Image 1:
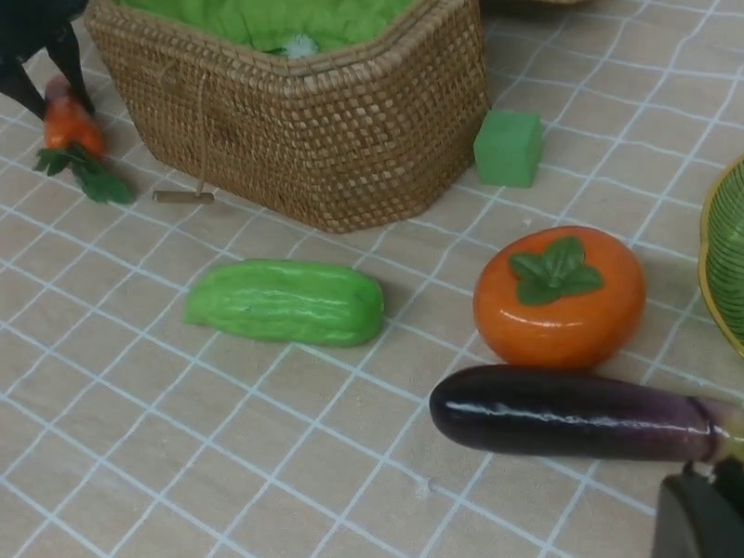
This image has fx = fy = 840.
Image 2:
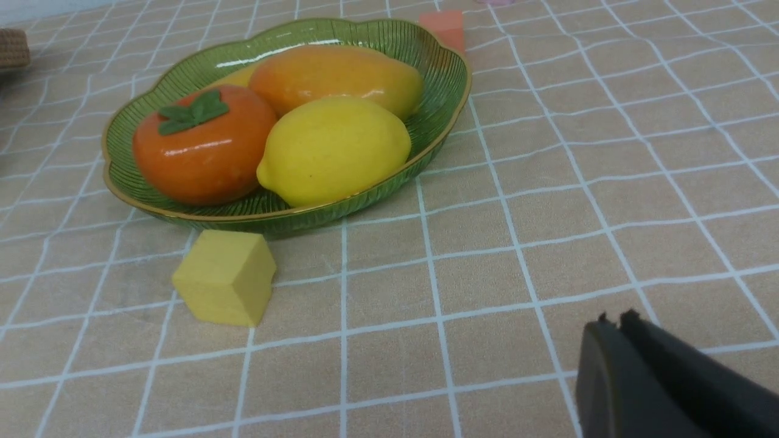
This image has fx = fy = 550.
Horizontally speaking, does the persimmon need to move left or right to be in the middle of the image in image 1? Left
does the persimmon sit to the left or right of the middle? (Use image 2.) Left
